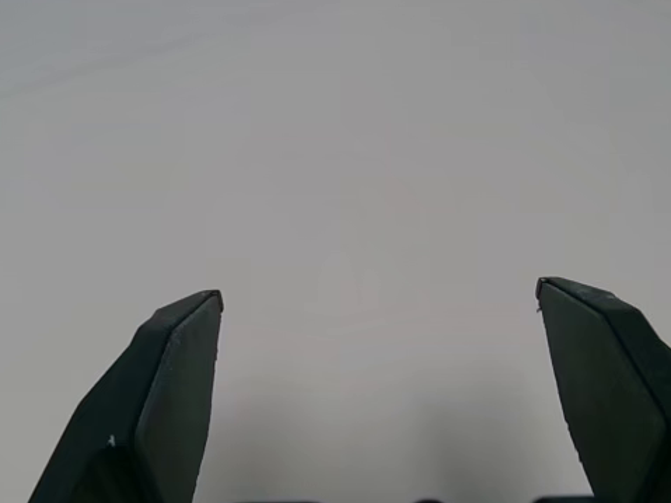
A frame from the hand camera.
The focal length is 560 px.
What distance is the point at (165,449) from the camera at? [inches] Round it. The camera is 3 in from the point at (165,449).
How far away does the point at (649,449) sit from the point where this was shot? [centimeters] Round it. Somewhere near 8 cm.
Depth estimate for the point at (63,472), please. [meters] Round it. Close to 0.07 m.
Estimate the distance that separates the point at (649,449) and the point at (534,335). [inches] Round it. roughly 5 in
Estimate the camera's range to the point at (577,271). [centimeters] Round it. About 22 cm.
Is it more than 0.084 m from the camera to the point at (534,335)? Yes
